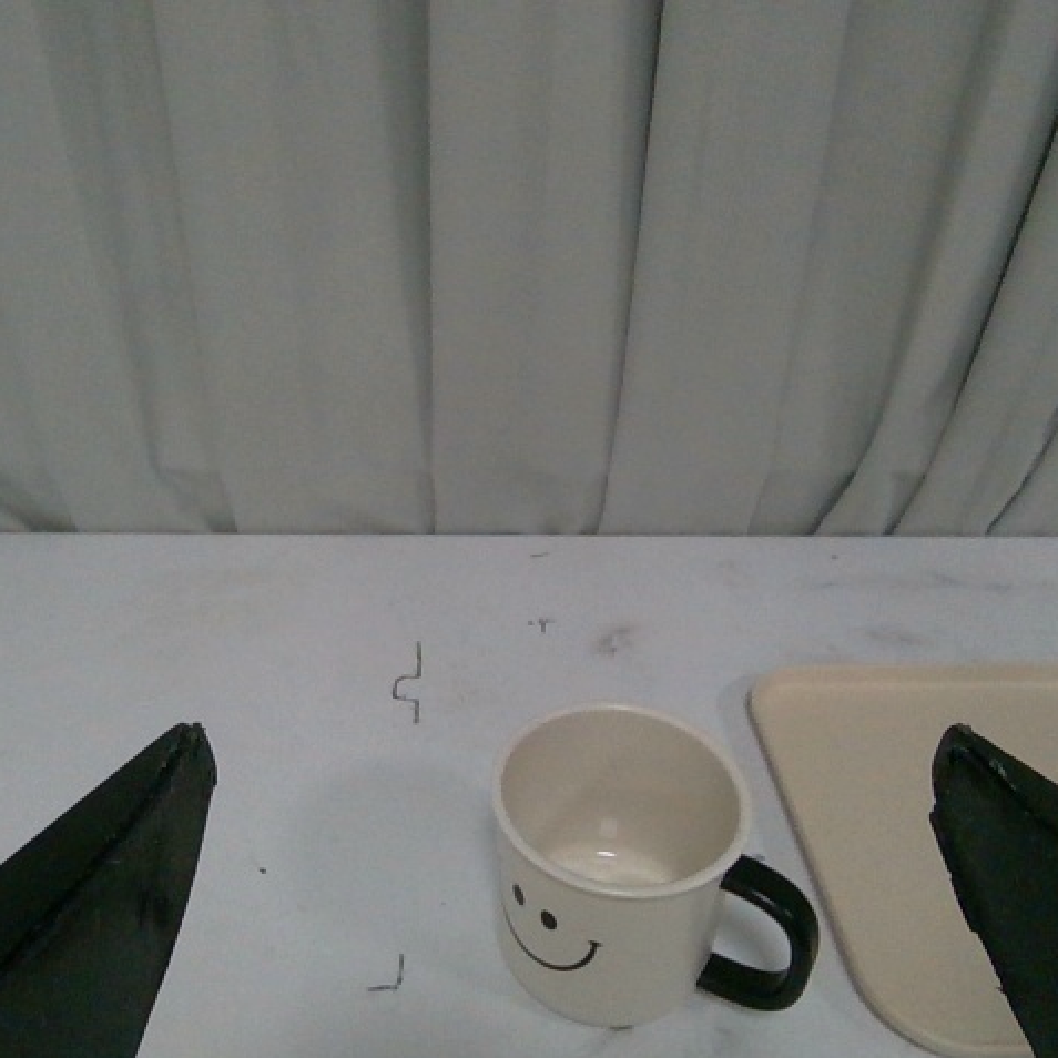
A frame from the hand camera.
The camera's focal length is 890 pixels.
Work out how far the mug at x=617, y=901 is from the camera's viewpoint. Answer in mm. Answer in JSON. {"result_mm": 288}
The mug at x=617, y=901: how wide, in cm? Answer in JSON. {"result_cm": 9.0}
